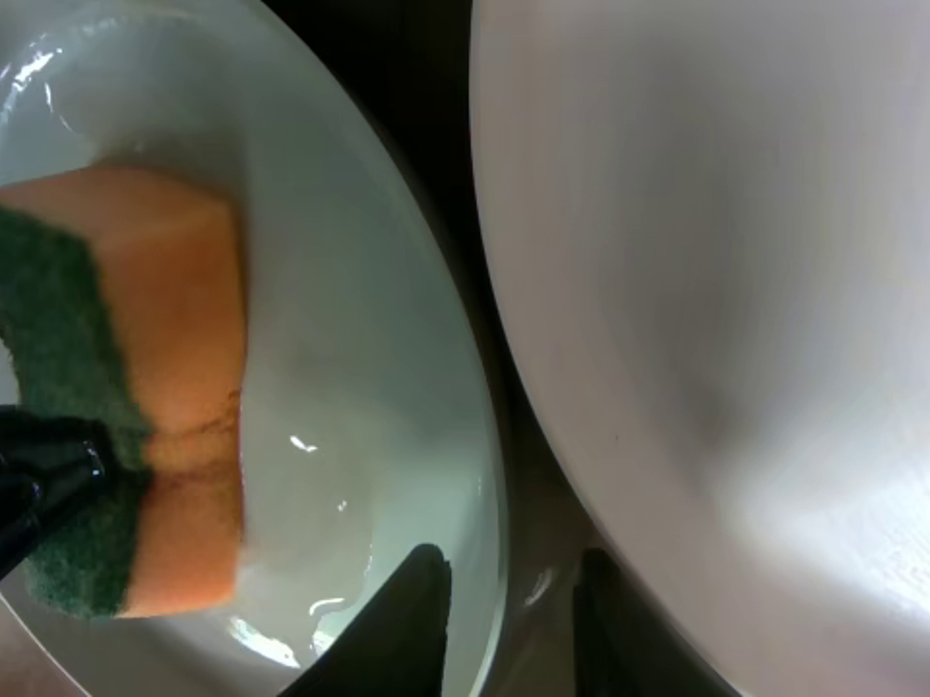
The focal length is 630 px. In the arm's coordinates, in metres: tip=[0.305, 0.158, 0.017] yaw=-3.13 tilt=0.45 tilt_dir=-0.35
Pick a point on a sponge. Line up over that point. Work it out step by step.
Sponge: pixel (92, 252)
Going straight down, the gripper lands at: (552, 514)
Gap right in the picture ≈ -0.076 m
Gap up in the picture ≈ 0.046 m
Picture right, in the arm's axes = (cos(yaw), sin(yaw)) = (cos(-3.13), sin(-3.13)) = (-1.000, -0.012)
Picture up, in the arm's axes = (-sin(yaw), cos(yaw)) = (0.012, -1.000)
Move = gap right × picture right + gap up × picture up = -0.076 × (-1.000, -0.012) + 0.046 × (0.012, -1.000) = (0.077, -0.045) m
Target = tip + move = (0.305, 0.158) + (0.077, -0.045) = (0.382, 0.113) m
Length of the move = √(0.077² + (-0.045)²) = 0.089 m
Lined up already (within 0.02 m)? 0.089 ≥ 0.02, so no
